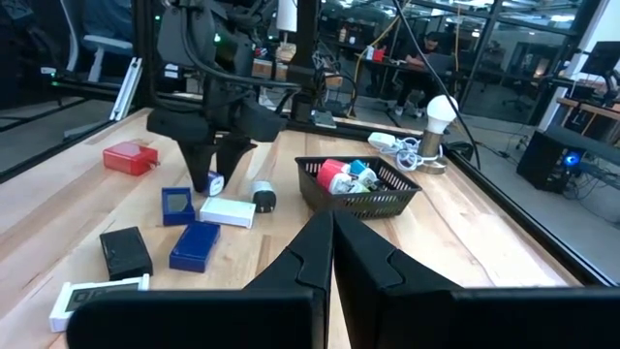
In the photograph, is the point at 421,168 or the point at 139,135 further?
the point at 421,168

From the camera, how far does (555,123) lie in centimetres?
334.3

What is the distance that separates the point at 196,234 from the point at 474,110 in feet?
15.867

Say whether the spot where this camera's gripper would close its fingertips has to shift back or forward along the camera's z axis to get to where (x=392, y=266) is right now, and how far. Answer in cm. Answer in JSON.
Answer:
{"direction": "back", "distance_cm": 4.2}

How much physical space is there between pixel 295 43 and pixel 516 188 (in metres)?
3.161

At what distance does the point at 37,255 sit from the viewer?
0.951ft

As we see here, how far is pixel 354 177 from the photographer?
44.7cm

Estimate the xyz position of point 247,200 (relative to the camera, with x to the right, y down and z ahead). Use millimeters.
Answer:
(-86, 35, 440)

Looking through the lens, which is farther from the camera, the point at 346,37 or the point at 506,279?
the point at 346,37

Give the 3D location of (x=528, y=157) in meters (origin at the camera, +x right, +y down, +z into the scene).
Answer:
(2.295, -0.186, 3.273)

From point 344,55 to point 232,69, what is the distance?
12.760 ft

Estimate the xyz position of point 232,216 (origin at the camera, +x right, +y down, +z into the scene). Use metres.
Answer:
(-0.092, 0.049, 0.377)

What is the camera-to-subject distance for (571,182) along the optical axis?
3.127 meters

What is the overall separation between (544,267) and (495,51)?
4589mm

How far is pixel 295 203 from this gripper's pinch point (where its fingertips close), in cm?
35.1

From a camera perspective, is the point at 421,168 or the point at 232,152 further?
the point at 421,168

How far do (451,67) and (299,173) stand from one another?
175.28 inches

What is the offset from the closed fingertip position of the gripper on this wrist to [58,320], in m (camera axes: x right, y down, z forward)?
(-0.193, 0.087, 0.118)

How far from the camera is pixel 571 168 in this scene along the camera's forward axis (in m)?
2.980

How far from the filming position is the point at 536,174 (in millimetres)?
3155

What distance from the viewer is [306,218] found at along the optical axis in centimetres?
42.6

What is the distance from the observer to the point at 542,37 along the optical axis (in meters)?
3.899

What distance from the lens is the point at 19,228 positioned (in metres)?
0.317

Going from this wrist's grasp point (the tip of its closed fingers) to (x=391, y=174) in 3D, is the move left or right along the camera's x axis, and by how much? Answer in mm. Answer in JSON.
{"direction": "right", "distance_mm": 119}

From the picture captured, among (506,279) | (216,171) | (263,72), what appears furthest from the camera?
(263,72)

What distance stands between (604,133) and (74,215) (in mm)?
4057

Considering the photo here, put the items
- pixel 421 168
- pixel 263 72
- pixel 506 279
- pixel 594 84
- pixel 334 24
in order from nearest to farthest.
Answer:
pixel 506 279, pixel 421 168, pixel 263 72, pixel 594 84, pixel 334 24
